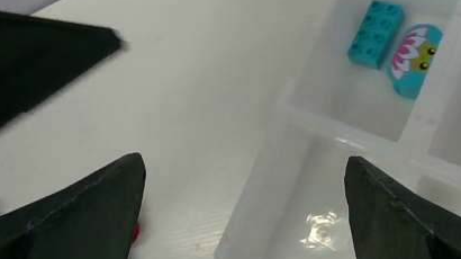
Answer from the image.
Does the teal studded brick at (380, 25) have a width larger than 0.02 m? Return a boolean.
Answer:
true
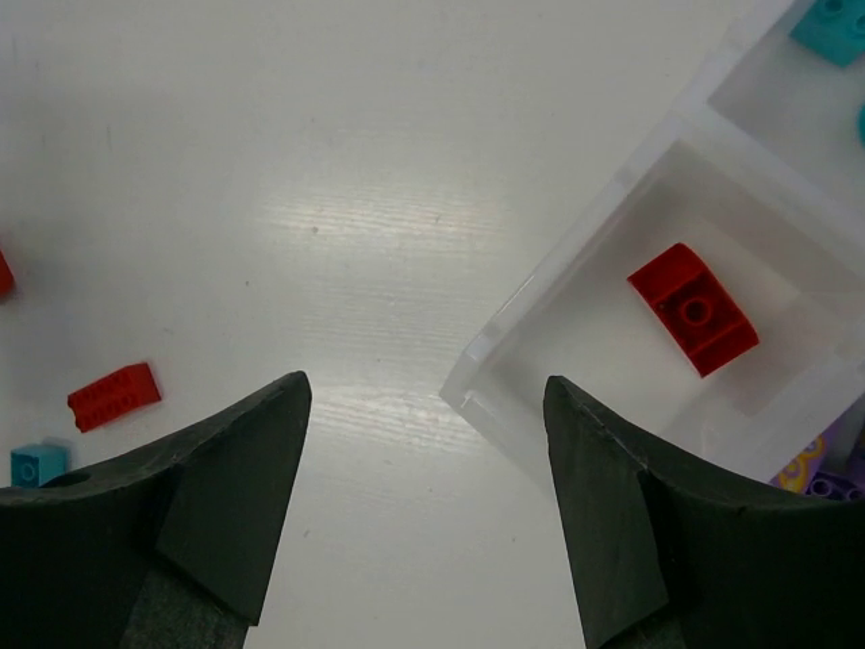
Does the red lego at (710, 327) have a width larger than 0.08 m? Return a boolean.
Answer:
false
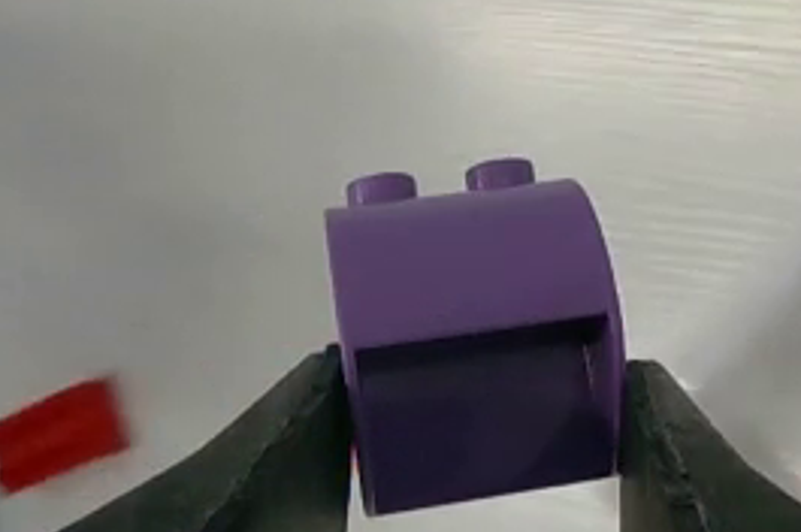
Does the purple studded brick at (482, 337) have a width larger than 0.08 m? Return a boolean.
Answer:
false
